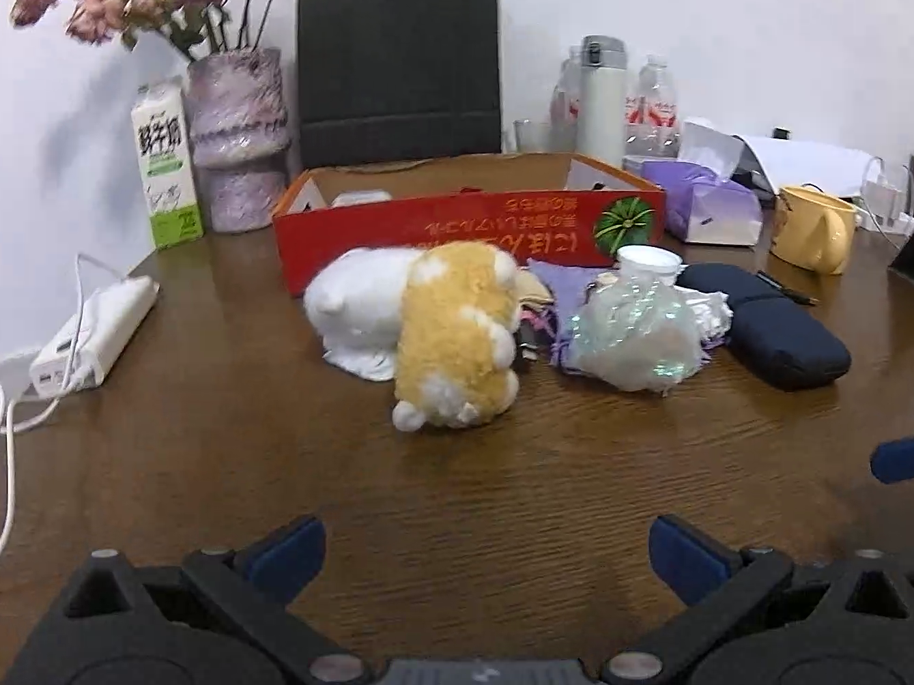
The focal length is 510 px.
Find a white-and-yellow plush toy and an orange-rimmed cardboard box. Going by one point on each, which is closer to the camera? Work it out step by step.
White-and-yellow plush toy: at (461, 308), depth ~ 22.8 cm
Orange-rimmed cardboard box: at (548, 206), depth ~ 38.5 cm
Compare the depths: 22.8 < 38.5
Answer: white-and-yellow plush toy
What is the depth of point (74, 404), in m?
0.27
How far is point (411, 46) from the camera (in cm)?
50.9
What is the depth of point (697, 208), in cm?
47.5
